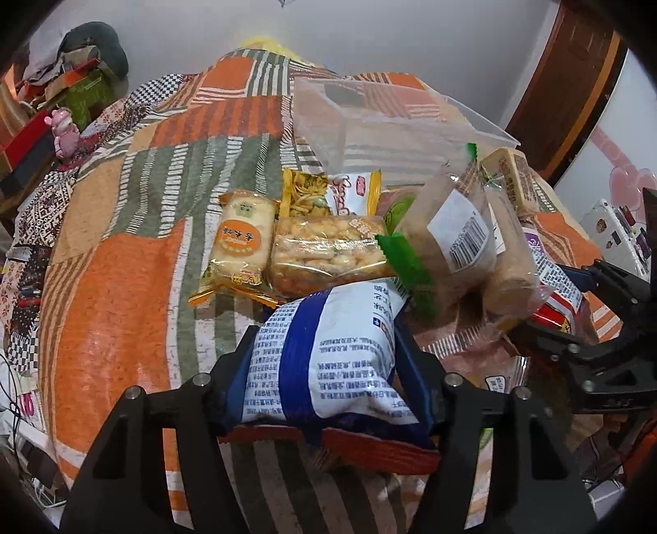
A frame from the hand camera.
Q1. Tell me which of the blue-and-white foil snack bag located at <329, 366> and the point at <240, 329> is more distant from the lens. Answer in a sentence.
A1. Of the blue-and-white foil snack bag located at <329, 366> and the point at <240, 329>, the more remote from the camera is the point at <240, 329>.

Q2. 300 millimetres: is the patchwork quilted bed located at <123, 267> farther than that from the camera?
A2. No

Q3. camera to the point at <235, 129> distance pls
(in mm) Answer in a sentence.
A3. The point at <235, 129> appears at a camera distance of 251 millimetres.

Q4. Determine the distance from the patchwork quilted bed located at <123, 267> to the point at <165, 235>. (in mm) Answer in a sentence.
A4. The straight-line distance between the patchwork quilted bed located at <123, 267> and the point at <165, 235> is 49 millimetres.

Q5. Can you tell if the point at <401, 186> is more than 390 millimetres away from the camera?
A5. No

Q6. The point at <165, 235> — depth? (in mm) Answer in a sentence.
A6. Relative to the camera, the point at <165, 235> sits at a depth of 187 millimetres.

